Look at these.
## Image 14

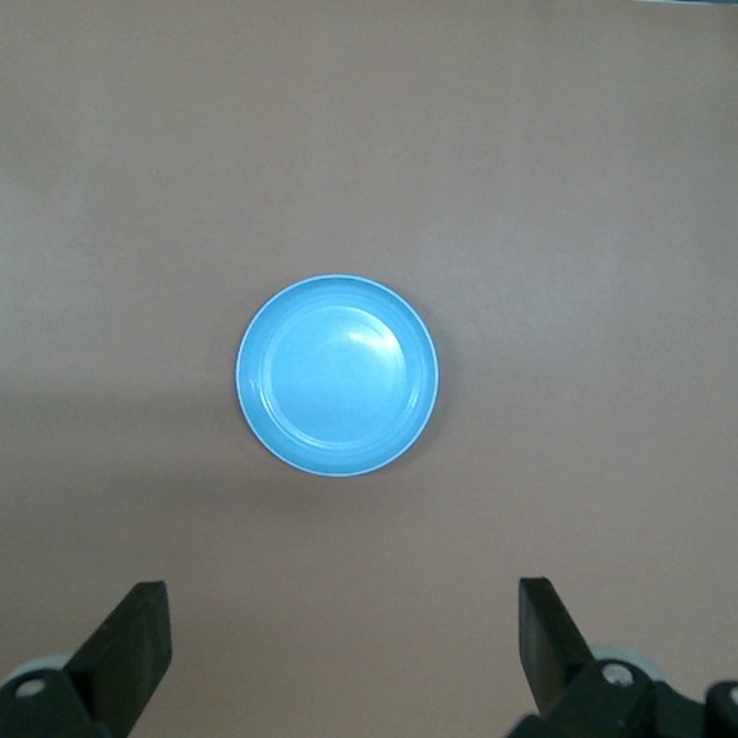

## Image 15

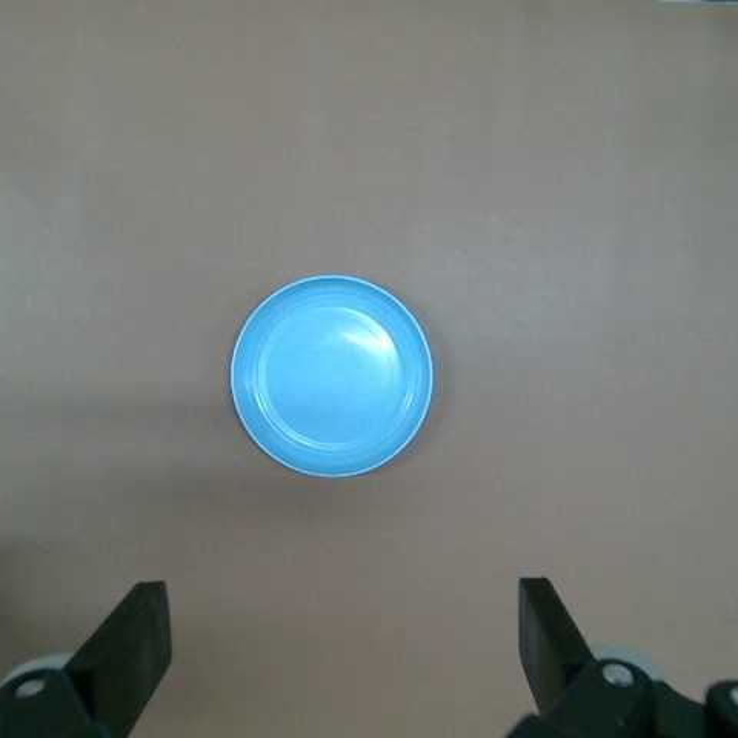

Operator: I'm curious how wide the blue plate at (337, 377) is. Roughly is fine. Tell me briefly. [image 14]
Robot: It's about 20 cm across.
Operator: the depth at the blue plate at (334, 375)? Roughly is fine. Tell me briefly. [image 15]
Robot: Its depth is about 60 cm.
